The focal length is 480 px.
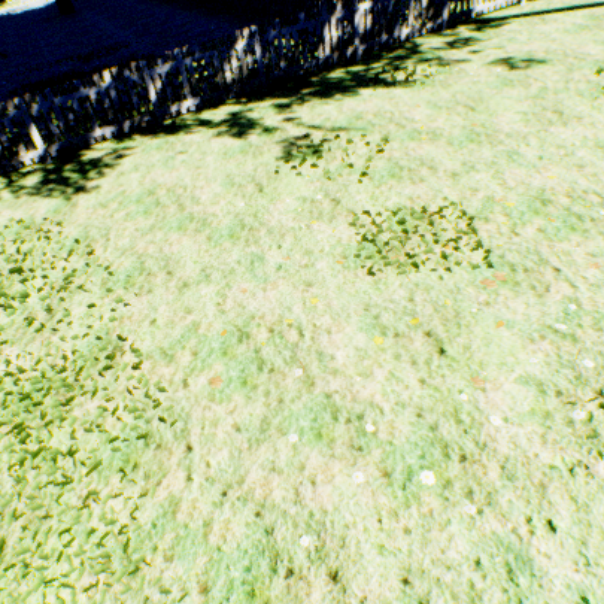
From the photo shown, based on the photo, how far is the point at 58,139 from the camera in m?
9.40

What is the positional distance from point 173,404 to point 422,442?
2176mm

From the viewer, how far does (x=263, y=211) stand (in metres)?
6.78

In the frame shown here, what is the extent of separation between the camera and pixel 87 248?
6633 mm

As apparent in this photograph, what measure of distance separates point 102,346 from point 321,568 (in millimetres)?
3155

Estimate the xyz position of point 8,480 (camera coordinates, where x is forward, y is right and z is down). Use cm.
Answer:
(386, -253, 153)

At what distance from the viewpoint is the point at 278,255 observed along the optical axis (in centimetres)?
590

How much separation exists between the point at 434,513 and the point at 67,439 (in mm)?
3122

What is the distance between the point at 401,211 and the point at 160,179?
13.9 feet

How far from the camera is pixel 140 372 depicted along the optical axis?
4662 mm

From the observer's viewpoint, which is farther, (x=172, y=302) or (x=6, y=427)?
(x=172, y=302)

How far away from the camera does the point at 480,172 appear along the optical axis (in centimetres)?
679

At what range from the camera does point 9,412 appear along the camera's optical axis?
4.43m

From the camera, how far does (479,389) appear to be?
4086mm

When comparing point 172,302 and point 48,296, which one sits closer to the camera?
point 172,302

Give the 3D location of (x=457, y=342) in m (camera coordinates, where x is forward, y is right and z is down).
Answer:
(4.51, 1.39, 0.37)

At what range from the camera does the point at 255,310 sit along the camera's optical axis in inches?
203

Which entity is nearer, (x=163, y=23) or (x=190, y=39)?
(x=190, y=39)

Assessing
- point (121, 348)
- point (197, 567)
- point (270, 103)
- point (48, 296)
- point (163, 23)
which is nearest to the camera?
point (197, 567)

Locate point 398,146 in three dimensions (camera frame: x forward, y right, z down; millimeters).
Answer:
(7749, 1496, -2458)

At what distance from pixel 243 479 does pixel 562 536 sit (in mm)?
2155

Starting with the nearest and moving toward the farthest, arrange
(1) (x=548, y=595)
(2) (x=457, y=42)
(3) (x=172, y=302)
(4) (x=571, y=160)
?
(1) (x=548, y=595) < (3) (x=172, y=302) < (4) (x=571, y=160) < (2) (x=457, y=42)

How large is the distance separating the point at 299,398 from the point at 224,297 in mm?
1730
